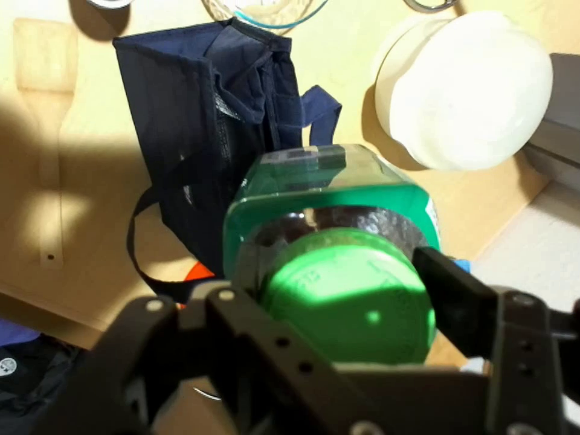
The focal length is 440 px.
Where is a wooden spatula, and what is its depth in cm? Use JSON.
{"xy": [45, 38], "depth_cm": 46.8}
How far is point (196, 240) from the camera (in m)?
0.480
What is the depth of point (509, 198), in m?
0.859
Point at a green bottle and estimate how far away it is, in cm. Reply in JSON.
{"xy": [330, 221], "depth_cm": 16.1}
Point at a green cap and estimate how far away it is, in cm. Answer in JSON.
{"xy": [345, 289], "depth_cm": 13.5}
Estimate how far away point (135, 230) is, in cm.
61.6
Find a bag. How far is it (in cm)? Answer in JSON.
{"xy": [219, 109], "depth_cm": 33.6}
